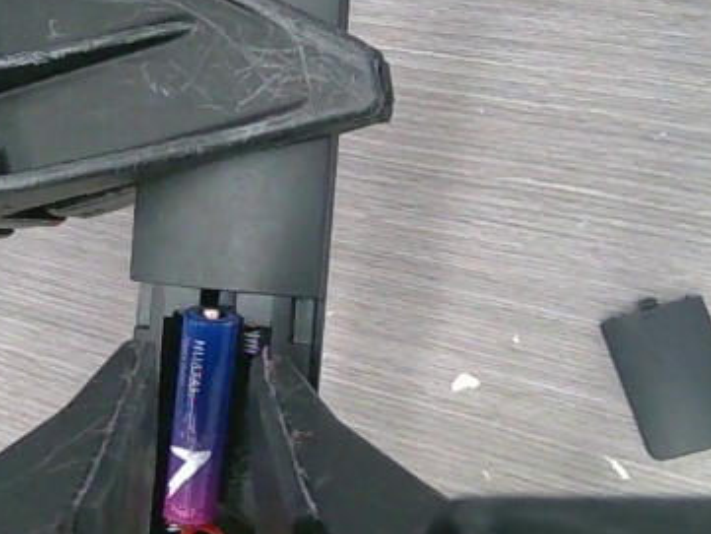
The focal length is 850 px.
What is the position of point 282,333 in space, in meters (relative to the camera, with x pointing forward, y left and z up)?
(0.160, 0.014, -0.013)

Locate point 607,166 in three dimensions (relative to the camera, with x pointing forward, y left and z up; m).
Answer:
(0.376, -0.103, 0.042)

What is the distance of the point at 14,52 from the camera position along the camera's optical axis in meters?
0.153

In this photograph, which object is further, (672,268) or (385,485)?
(672,268)

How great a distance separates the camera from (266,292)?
0.158 meters

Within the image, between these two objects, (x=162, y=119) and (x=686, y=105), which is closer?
(x=162, y=119)

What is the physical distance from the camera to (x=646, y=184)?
1.220 ft

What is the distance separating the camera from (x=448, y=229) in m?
0.378

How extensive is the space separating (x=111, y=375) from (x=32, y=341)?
0.967ft

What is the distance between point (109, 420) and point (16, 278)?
1.078 ft

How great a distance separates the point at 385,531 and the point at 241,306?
8.9 cm

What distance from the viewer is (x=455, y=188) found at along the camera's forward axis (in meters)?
0.382

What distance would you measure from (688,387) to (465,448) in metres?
0.086

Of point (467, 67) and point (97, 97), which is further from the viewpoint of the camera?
point (467, 67)

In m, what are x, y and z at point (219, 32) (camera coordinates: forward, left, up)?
(0.151, 0.025, 0.042)

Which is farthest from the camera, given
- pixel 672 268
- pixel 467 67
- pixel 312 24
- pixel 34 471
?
pixel 467 67

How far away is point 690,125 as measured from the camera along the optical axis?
1.231 feet

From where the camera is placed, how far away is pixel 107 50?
15.0cm

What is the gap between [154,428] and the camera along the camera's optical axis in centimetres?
14.4

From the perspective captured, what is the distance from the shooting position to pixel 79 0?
6.00 inches

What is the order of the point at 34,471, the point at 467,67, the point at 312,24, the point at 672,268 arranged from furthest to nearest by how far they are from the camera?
the point at 467,67 → the point at 672,268 → the point at 312,24 → the point at 34,471

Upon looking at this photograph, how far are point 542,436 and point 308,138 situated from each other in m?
0.228

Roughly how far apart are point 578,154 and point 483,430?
0.123 metres
